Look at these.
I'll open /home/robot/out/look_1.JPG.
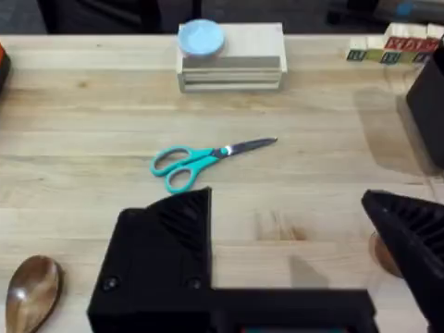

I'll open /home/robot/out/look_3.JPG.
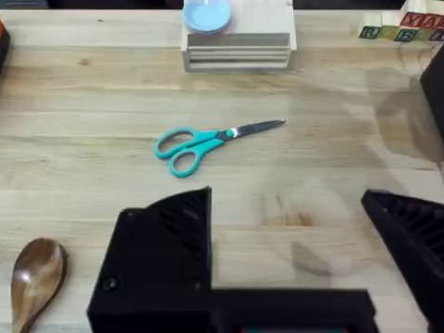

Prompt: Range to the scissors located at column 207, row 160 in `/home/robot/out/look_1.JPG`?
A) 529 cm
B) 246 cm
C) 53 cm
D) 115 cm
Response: C

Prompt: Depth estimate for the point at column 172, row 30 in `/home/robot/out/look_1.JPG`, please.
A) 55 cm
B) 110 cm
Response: B

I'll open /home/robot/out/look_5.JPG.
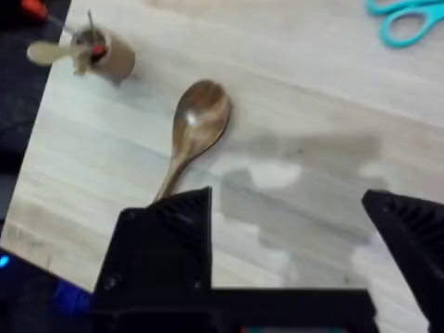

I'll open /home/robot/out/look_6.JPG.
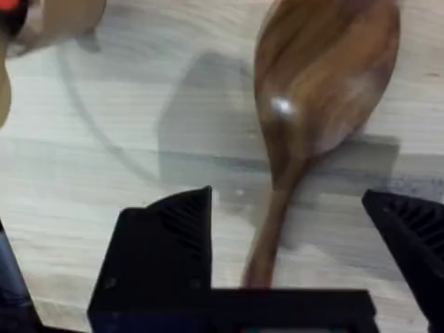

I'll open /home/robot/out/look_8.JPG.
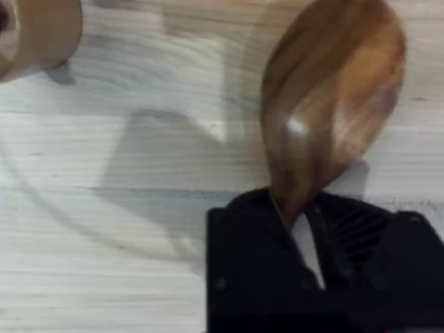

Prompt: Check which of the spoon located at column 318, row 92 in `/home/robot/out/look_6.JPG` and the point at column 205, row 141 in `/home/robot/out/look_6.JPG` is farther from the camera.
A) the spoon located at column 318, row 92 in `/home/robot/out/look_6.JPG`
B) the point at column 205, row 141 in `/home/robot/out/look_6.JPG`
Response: B

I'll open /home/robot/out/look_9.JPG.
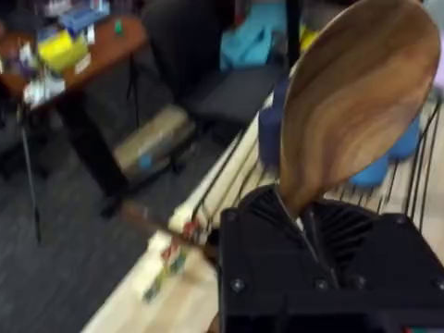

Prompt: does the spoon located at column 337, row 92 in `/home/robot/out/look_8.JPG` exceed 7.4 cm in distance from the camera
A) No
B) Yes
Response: B

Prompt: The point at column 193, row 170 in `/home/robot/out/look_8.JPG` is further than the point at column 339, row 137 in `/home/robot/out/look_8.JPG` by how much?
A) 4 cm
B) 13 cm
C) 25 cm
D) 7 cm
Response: A

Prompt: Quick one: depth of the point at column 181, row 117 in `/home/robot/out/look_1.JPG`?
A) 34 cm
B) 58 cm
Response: B

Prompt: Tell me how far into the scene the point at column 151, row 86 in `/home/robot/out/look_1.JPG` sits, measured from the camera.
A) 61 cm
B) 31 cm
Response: A

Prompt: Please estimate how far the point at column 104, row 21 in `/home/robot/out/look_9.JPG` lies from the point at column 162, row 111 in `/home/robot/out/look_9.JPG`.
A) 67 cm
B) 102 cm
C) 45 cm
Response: A

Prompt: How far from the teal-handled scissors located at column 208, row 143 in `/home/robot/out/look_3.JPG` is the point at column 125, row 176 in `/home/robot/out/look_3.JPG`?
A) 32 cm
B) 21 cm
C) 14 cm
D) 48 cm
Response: C

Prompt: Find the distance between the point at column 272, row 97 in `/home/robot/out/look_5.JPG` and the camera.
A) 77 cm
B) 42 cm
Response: B

